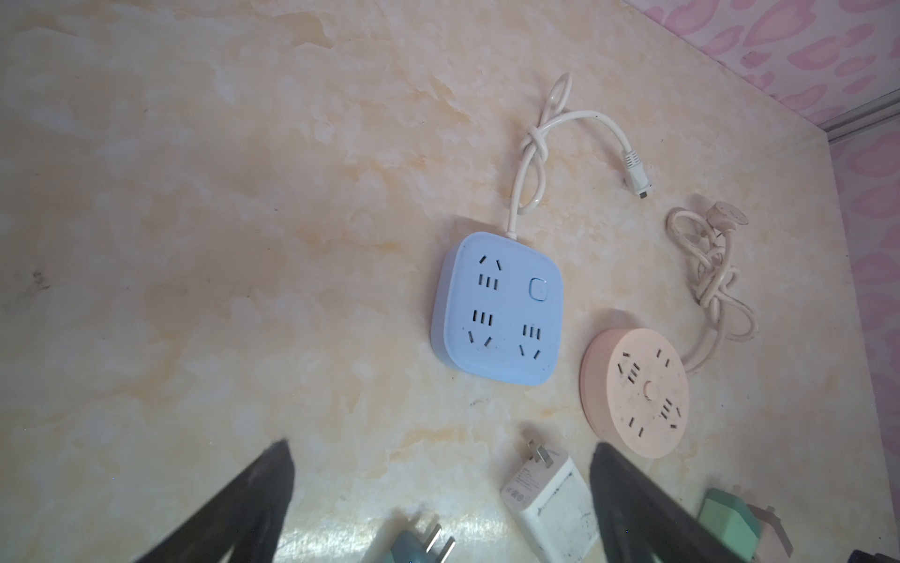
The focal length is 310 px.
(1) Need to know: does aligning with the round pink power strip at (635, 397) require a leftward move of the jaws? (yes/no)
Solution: no
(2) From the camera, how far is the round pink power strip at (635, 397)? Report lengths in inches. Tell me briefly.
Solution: It's 10 inches away.
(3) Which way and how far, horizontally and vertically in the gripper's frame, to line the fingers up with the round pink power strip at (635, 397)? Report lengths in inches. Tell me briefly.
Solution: Move 6 inches right and 4 inches down.
